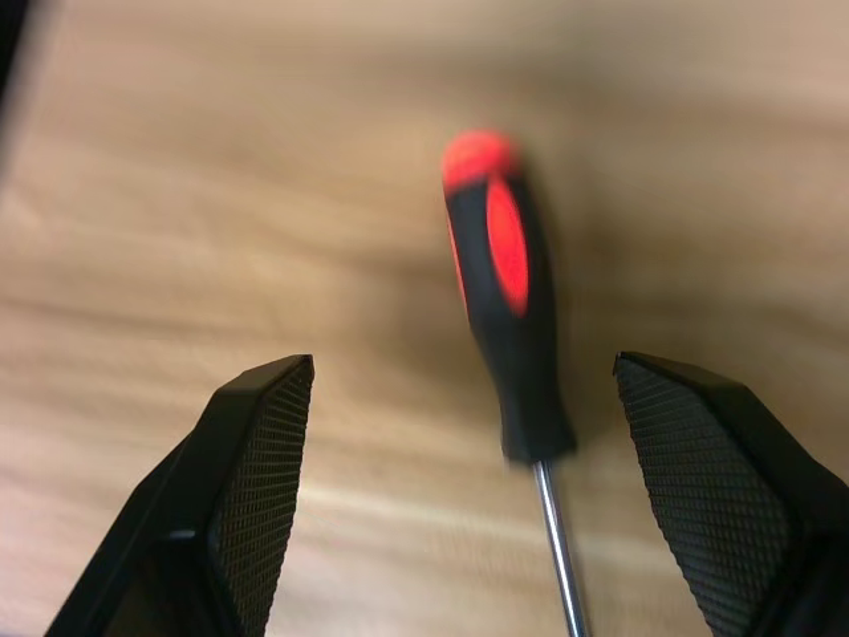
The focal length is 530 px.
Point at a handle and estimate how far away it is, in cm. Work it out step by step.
Pixel: (504, 309)
Edge pixels: (465, 306), (554, 290)
Apparent size = sqrt((554 - 465)^2 + (306 - 290)^2) = 90 px
Physical size: about 2.4 cm
Depth = focal length * physical size / apparent size = 530 * 2.4 / 90 = 14.1 cm
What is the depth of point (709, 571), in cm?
7.2
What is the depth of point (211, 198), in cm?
16.2
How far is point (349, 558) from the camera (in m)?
0.15
